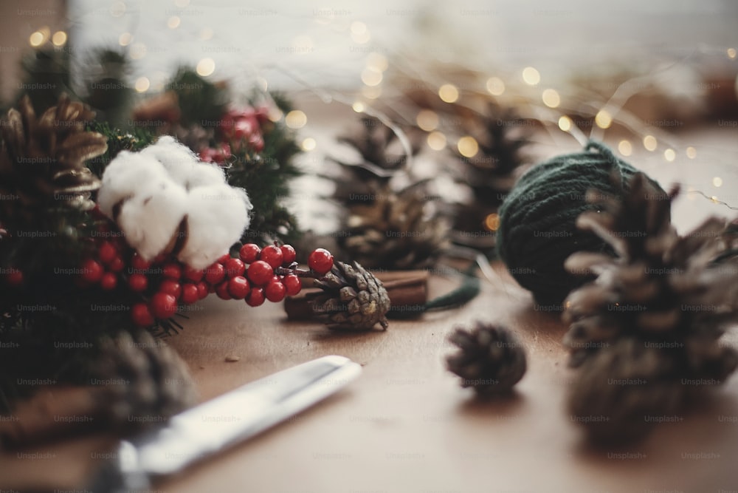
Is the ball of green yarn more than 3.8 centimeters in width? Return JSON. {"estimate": true}
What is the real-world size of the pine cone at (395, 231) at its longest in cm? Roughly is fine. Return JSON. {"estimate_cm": 7}
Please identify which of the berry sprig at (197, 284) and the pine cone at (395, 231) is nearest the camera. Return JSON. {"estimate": "berry sprig"}
